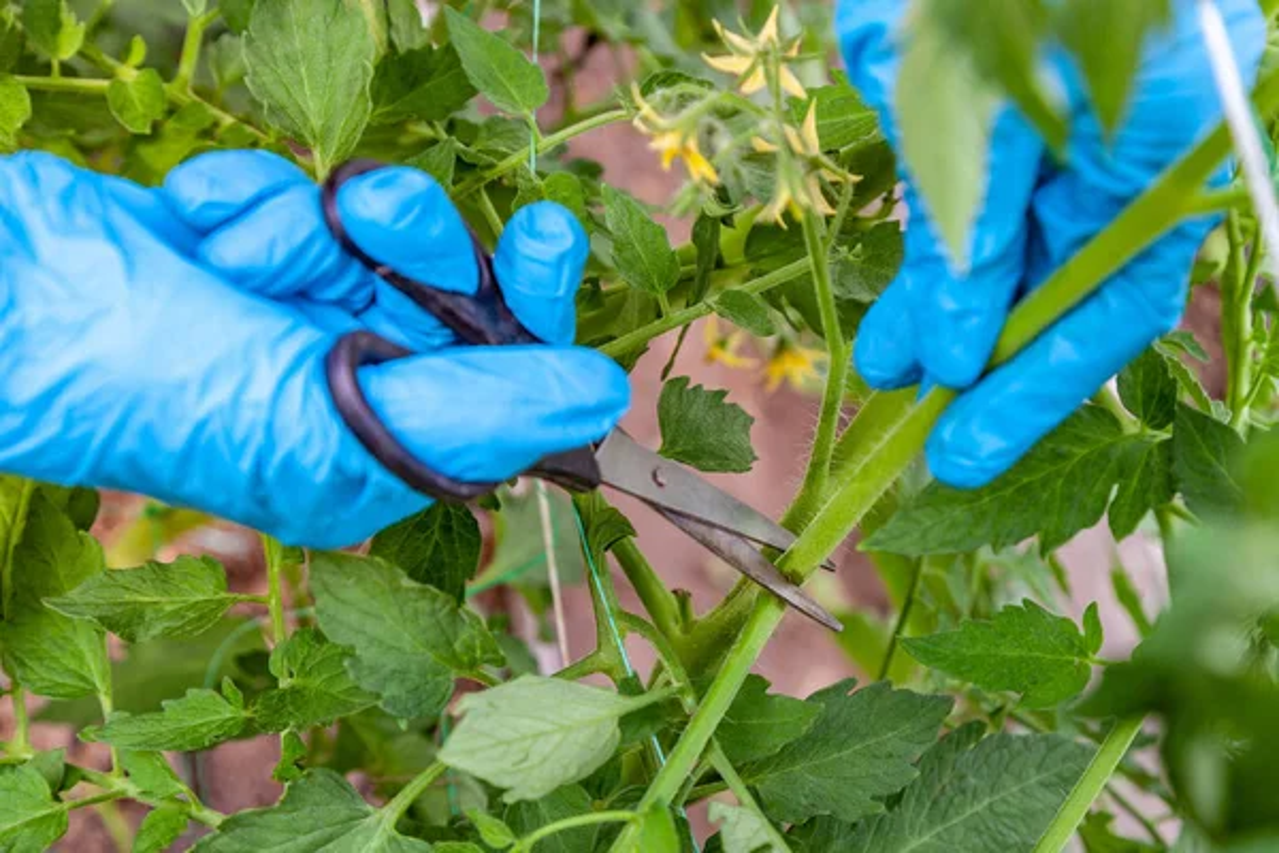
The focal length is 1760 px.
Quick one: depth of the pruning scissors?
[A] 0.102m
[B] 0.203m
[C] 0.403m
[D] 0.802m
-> C
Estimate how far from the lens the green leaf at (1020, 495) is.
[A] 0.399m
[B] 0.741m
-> A
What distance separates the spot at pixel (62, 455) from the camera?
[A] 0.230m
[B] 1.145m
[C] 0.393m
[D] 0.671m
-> C
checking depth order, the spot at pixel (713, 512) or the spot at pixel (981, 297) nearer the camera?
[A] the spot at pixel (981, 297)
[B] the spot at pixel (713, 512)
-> A
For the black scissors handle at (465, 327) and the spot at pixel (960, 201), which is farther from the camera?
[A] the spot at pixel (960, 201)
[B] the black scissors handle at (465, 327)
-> B
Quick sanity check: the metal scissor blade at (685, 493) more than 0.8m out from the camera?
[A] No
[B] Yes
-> A
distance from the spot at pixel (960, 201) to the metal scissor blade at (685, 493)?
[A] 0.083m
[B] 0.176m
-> B
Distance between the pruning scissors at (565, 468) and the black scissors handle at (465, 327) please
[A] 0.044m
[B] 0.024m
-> A
